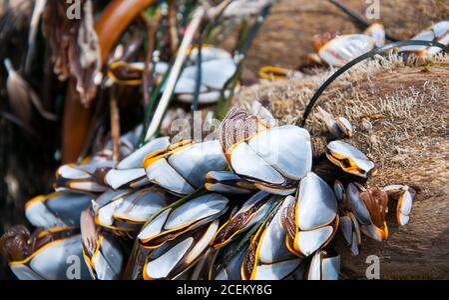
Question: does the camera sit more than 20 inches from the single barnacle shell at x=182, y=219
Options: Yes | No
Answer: No

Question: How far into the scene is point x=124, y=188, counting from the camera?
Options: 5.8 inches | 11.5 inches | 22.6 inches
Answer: 11.5 inches

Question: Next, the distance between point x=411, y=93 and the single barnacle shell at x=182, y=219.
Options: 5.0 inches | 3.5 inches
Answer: 3.5 inches

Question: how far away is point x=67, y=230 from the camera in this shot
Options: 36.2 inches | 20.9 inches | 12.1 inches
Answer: 12.1 inches

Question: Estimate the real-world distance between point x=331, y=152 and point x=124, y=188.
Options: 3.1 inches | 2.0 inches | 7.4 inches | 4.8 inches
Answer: 3.1 inches

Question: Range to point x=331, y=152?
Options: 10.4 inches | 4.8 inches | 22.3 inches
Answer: 10.4 inches

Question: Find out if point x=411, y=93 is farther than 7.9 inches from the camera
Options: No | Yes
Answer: Yes

